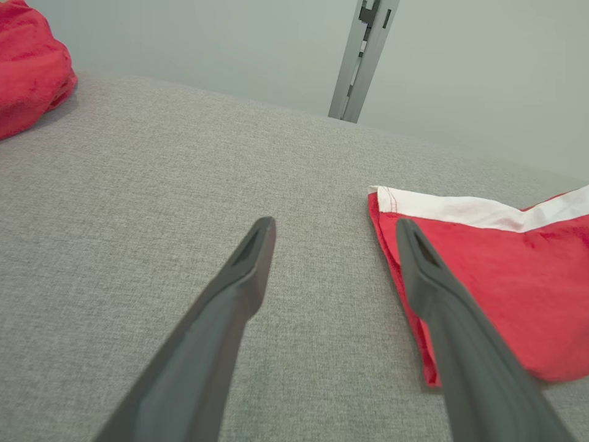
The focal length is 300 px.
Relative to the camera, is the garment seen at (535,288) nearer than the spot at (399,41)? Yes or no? yes
